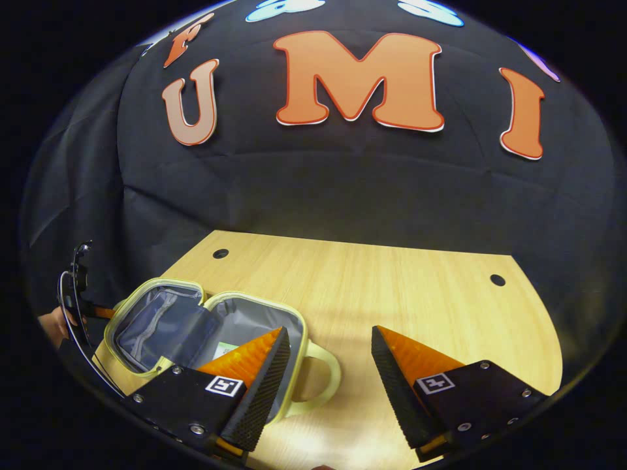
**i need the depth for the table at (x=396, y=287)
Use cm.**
45.7 cm.

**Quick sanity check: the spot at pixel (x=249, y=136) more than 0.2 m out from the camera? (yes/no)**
yes

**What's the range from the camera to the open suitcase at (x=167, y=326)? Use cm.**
Looks like 27.1 cm.

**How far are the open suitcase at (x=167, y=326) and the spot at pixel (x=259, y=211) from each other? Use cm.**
Around 42.0 cm, point to point.

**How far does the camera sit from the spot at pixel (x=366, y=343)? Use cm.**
About 32.9 cm from the camera.

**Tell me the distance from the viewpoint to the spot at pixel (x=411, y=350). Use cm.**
I'd say 9.7 cm.

